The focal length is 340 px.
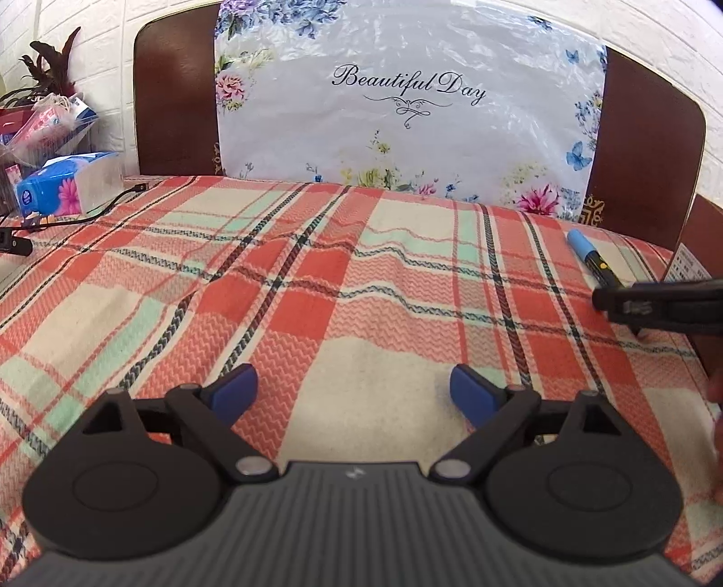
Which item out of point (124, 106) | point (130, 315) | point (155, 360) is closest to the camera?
point (155, 360)

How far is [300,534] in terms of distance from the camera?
0.143 feet

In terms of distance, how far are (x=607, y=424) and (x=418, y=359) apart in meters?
0.100

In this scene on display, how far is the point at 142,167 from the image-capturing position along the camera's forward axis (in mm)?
417

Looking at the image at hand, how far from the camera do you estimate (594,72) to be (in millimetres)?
243

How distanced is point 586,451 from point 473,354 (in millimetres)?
108

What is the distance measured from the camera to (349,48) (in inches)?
11.43

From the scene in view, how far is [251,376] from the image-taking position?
129 mm

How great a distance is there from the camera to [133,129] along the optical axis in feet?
1.270

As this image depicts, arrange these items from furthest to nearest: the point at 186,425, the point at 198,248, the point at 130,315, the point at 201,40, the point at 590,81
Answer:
1. the point at 201,40
2. the point at 590,81
3. the point at 198,248
4. the point at 130,315
5. the point at 186,425

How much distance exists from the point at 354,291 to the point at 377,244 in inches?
2.20

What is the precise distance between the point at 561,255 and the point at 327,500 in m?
0.284

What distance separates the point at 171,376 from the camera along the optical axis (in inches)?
5.43

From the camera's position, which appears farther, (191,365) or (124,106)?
(124,106)

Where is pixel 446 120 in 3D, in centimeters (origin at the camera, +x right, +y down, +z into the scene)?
(10.1, -18.2, 31.8)

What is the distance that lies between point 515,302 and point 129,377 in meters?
0.225

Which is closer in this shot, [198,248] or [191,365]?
[191,365]

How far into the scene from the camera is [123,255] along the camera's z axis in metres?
0.217

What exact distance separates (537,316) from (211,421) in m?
0.189

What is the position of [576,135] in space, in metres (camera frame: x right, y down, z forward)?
(0.254, -0.176, 0.290)

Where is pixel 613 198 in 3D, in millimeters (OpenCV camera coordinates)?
(325, -115, 316)

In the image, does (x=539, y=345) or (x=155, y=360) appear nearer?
(x=155, y=360)

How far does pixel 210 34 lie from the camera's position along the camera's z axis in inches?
11.58
